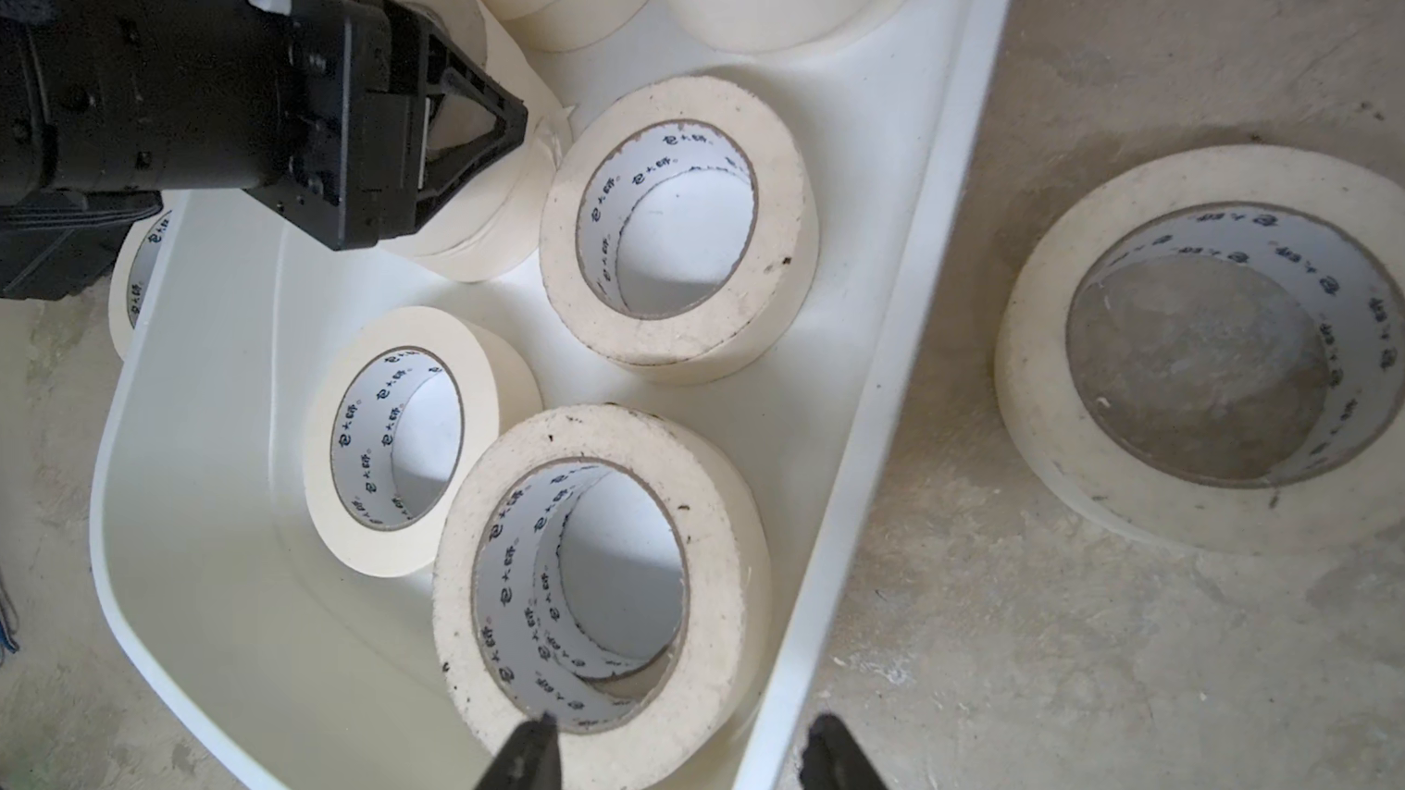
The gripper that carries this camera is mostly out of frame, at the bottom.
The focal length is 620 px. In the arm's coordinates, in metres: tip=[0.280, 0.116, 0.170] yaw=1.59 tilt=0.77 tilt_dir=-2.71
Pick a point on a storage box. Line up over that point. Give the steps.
Storage box: pixel (204, 420)
Going straight down, the gripper lands at: (776, 675)
Error right in the image ≈ -0.290 m
Error up in the image ≈ 0.087 m
Image right, in the arm's axes = (cos(yaw), sin(yaw)) = (cos(1.59), sin(1.59)) = (-0.019, 1.000)
Image up, in the arm's axes = (-sin(yaw), cos(yaw)) = (-1.000, -0.019)
Move = error right · image right + error up · image up = -0.290 · (-0.019, 1.000) + 0.087 · (-1.000, -0.019) = (-0.081, -0.292) m
Goal = tip + move = (0.280, 0.116) + (-0.081, -0.292) = (0.199, -0.176) m
Length of the move = √((-0.081)² + (-0.292)²) = 0.303 m
Lined up before the move (within 0.02 m)? 0.303 ≥ 0.02, so no
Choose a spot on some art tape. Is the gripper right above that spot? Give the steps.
Art tape: pixel (604, 437)
Going straight down, the gripper lands at: (776, 675)
Error right in the image ≈ -0.058 m
Error up in the image ≈ 0.063 m
Image right, in the arm's axes = (cos(yaw), sin(yaw)) = (cos(1.59), sin(1.59)) = (-0.019, 1.000)
Image up, in the arm's axes = (-sin(yaw), cos(yaw)) = (-1.000, -0.019)
Move = error right · image right + error up · image up = -0.058 · (-0.019, 1.000) + 0.063 · (-1.000, -0.019) = (-0.062, -0.059) m
Goal = tip + move = (0.280, 0.116) + (-0.062, -0.059) = (0.218, 0.057) m
Length of the move = √((-0.062)² + (-0.059)²) = 0.086 m
Lined up (within 0.02 m)? 0.086 ≥ 0.02, so no
